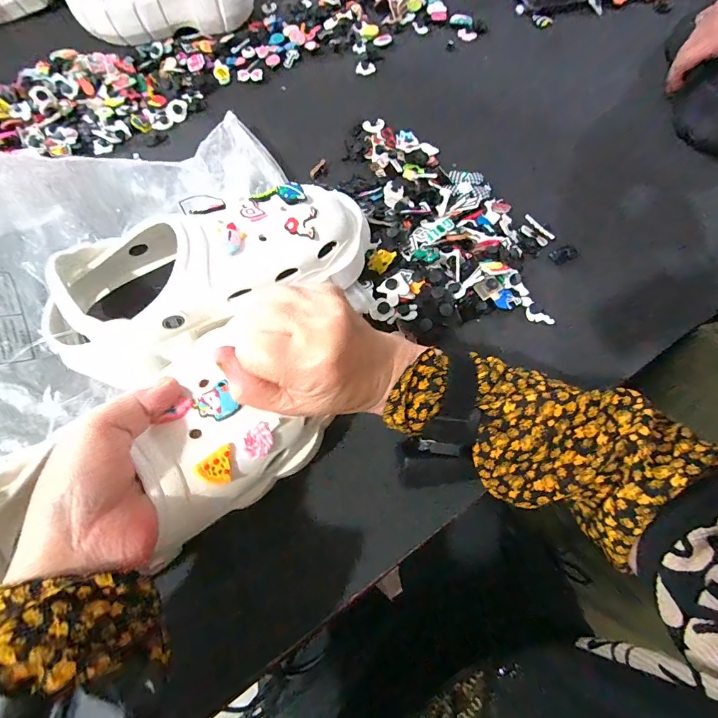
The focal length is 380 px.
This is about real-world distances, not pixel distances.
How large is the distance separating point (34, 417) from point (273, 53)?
557 mm

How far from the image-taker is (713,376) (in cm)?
48.6

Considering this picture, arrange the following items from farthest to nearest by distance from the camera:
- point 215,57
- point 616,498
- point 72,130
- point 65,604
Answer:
point 215,57
point 72,130
point 616,498
point 65,604

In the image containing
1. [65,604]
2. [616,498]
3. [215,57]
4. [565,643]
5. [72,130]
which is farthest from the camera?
[215,57]

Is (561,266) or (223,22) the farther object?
(223,22)

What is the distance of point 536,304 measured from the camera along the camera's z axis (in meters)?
0.370

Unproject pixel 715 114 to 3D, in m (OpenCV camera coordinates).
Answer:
(0.404, -0.277, 0.429)

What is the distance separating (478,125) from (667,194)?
229 millimetres

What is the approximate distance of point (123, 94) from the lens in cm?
50.6

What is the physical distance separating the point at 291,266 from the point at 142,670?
0.261 m

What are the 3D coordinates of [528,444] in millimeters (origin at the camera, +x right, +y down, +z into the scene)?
(109, 55, 244)

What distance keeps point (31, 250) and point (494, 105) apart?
54.4 cm

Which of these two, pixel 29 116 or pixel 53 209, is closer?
pixel 53 209

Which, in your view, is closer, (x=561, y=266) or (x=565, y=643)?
(x=561, y=266)

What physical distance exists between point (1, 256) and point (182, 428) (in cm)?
26.5

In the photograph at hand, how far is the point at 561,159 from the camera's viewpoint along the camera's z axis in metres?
0.449

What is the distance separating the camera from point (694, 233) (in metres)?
0.404

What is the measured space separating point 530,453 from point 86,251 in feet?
1.198

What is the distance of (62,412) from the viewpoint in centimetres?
32.8

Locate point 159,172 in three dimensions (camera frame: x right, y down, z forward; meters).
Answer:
(-0.232, -0.217, 0.442)

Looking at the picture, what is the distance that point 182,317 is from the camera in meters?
0.290

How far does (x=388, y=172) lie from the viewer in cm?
44.2

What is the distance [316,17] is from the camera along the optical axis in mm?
582
